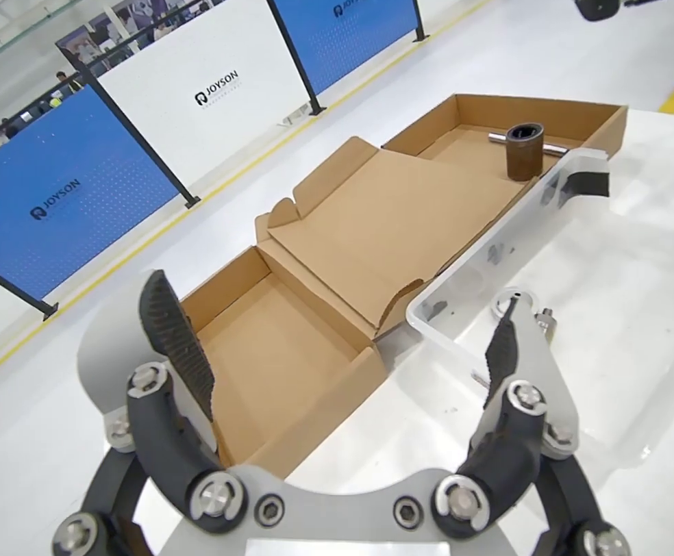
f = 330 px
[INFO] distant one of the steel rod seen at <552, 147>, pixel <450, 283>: the steel rod seen at <552, 147>
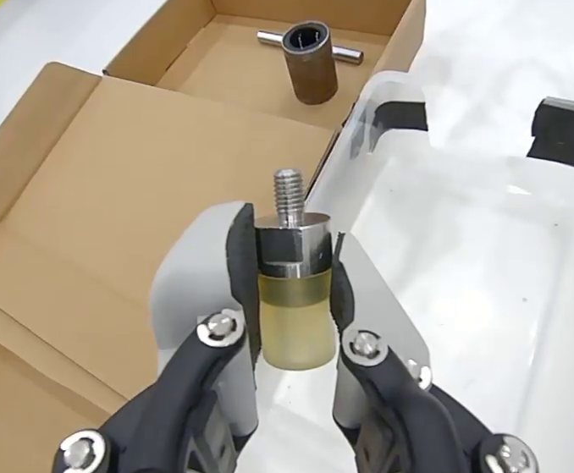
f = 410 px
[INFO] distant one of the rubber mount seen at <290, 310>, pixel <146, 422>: the rubber mount seen at <290, 310>
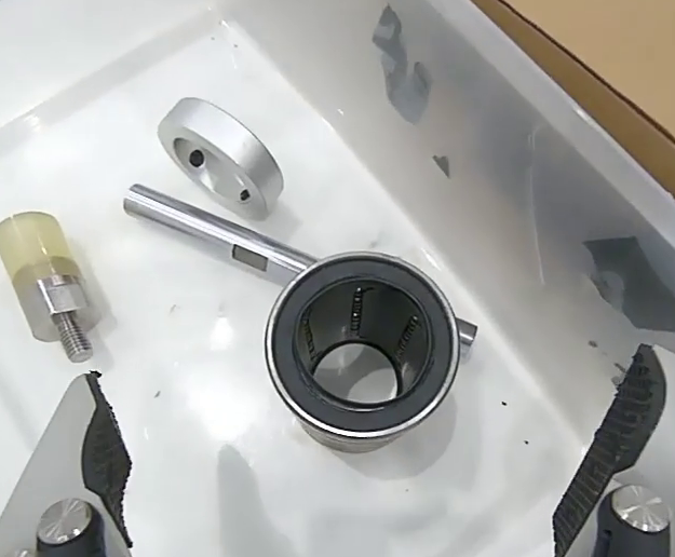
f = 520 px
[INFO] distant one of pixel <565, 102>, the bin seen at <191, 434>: the bin seen at <191, 434>
